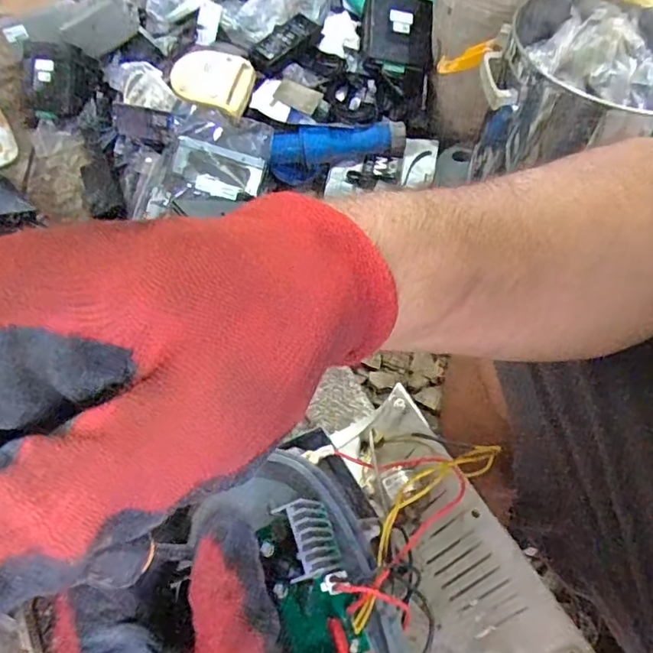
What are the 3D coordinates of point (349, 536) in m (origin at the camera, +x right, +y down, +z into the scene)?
(0.012, 0.108, 0.278)

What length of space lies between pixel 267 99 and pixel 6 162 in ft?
1.791

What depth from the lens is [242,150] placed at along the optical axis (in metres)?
1.004

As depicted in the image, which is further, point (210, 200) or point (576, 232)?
point (210, 200)

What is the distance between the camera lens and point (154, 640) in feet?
0.610

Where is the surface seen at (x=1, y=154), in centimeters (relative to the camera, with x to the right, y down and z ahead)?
(-65.6, -34.8, 109.4)

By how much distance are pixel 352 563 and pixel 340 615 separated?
2.4 cm

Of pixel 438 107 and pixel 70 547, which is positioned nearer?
pixel 70 547

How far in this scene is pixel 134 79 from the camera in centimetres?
103.9

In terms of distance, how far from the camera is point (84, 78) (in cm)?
112.7

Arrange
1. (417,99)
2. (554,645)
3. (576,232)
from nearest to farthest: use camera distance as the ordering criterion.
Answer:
(576,232) → (554,645) → (417,99)

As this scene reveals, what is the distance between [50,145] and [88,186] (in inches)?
7.36

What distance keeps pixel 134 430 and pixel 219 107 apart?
0.978 m

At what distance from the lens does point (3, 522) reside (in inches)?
3.90

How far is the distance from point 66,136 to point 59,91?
0.289ft

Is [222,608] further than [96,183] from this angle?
No

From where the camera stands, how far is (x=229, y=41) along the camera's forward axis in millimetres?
1132

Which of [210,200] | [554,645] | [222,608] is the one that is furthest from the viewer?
[210,200]

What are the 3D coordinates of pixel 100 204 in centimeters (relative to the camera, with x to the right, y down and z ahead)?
(-41.9, -22.6, 100.3)

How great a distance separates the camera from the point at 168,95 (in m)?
1.017

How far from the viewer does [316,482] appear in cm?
29.2

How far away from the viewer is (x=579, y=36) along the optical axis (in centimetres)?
75.2

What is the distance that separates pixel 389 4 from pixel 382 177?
12.66 inches
